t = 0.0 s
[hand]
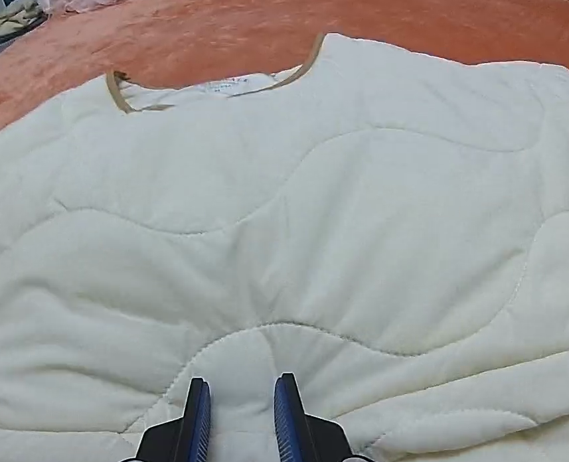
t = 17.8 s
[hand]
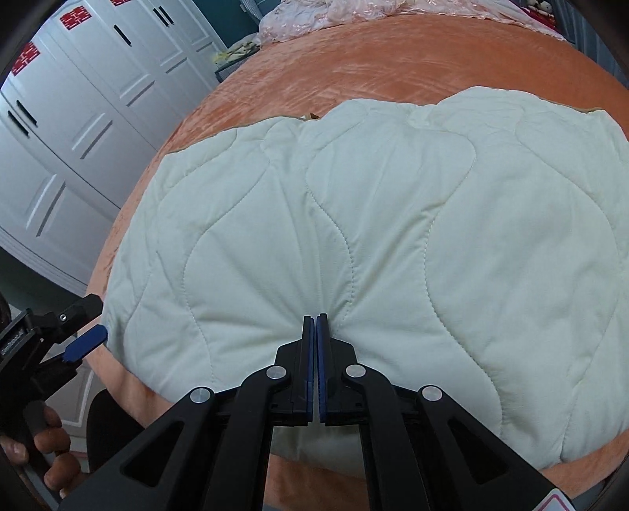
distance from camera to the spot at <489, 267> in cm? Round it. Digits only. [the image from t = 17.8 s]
9
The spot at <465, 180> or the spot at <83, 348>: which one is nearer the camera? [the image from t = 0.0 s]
spot at <83, 348>
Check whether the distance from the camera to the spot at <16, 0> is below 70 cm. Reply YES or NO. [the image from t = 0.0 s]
NO
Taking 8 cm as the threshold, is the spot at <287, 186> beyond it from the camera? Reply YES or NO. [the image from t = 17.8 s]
YES
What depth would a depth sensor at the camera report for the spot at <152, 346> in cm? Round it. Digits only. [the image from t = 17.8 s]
14
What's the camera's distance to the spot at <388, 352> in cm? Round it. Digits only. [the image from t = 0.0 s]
12
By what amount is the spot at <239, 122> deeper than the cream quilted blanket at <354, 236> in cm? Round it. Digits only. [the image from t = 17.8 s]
25
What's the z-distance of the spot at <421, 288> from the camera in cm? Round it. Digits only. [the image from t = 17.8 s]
10
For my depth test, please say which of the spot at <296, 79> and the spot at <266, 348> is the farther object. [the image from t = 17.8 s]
spot at <296, 79>
